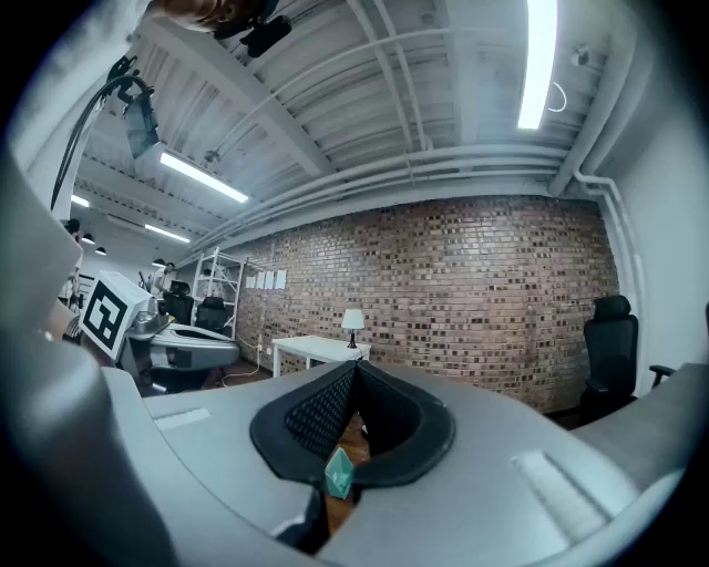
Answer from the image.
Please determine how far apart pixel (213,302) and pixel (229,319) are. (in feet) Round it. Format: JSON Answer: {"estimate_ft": 3}
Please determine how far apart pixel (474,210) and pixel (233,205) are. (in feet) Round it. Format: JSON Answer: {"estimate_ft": 14}
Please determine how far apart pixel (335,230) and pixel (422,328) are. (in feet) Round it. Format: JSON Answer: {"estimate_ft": 5}
